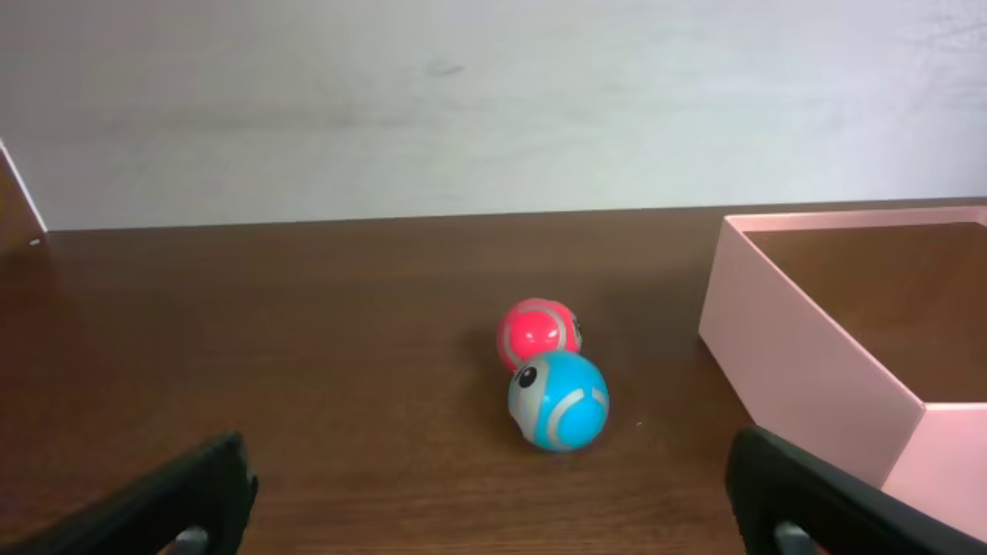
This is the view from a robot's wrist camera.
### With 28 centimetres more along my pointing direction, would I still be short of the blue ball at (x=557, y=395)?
No.

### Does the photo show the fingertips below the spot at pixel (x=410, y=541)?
No.

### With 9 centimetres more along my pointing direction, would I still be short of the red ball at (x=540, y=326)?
Yes.

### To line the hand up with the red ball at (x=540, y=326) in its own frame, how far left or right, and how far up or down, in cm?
Right: 3.0 centimetres; down: 10.1 centimetres.

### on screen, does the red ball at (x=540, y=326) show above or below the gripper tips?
Above.

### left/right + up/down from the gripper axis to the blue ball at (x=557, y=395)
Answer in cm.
Right: 3.5 centimetres; down: 10.7 centimetres.

